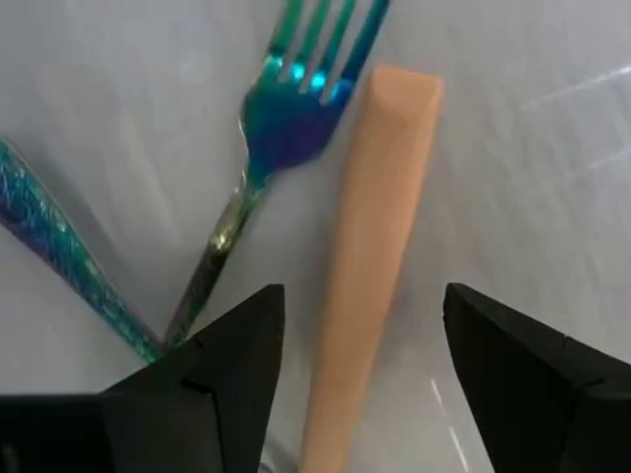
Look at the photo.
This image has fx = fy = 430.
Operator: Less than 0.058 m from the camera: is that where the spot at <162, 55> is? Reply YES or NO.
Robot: NO
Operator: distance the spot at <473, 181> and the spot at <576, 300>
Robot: roughly 0.045 m
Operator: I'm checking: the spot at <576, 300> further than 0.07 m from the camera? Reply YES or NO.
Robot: YES
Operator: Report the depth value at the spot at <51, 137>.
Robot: roughly 0.120 m
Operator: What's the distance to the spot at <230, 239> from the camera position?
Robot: roughly 0.118 m
